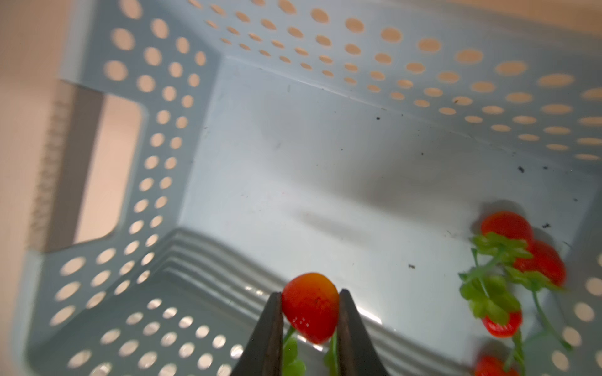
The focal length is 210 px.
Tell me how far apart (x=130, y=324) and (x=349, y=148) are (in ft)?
0.621

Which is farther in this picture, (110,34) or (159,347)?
(159,347)

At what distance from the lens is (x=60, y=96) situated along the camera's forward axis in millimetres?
98

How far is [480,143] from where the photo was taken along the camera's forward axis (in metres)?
0.139

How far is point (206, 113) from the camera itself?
0.169 metres

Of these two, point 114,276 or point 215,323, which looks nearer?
point 114,276

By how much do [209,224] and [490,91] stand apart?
0.193 metres

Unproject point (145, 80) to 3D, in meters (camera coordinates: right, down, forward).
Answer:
(-0.090, -0.057, 0.121)

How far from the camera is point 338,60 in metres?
0.114

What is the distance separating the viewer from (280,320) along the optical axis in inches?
3.24

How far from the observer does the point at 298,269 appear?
16.3 cm

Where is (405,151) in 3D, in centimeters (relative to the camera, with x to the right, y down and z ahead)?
(7.2, -2.3, 14.7)

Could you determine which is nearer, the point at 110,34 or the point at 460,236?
the point at 110,34

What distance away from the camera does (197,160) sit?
0.570 feet

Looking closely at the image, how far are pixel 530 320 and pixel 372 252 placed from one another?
0.106 metres

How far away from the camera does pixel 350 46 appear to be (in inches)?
3.93

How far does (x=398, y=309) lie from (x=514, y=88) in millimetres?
138
